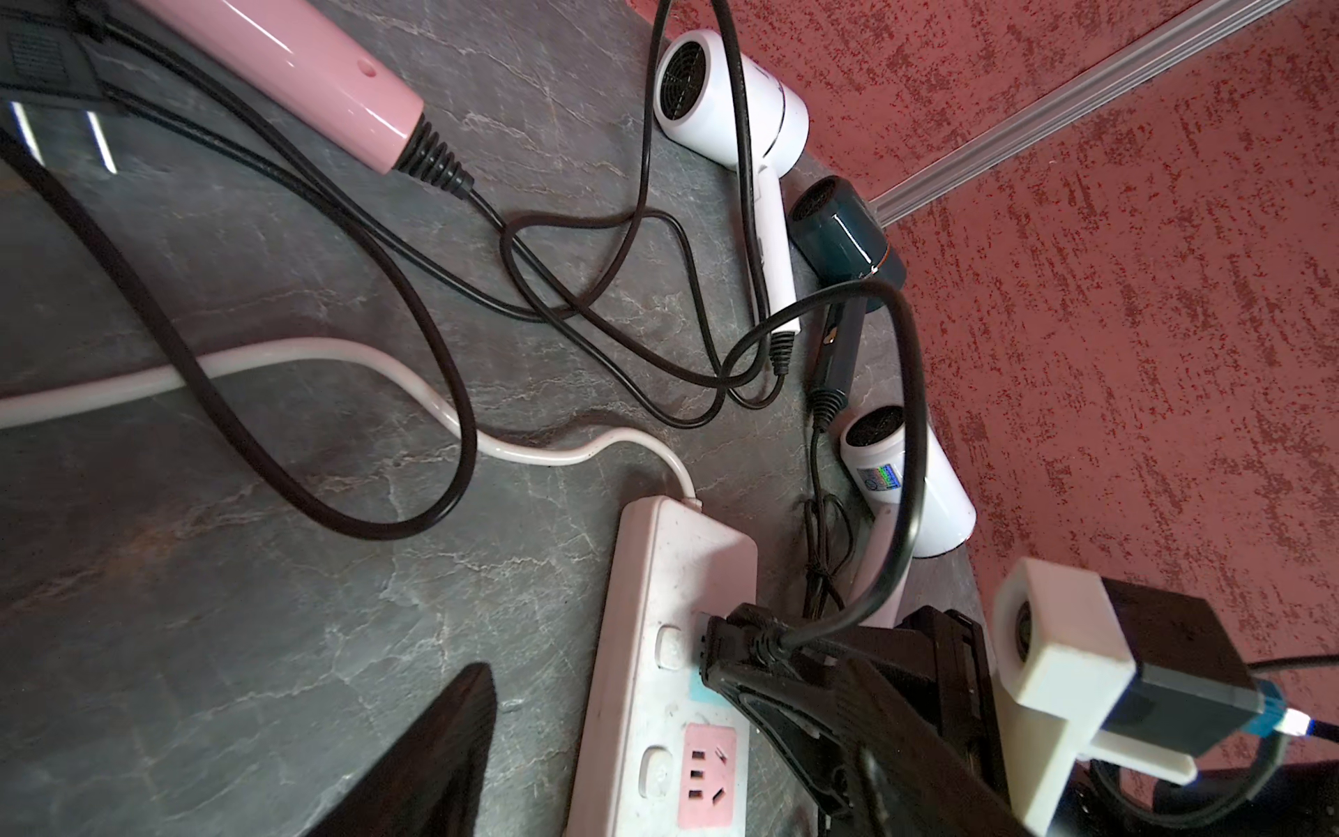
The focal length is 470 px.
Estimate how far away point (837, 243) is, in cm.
42.7
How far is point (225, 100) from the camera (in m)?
0.157
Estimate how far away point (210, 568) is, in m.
0.135
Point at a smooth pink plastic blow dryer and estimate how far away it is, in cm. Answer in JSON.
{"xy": [276, 42], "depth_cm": 15.0}
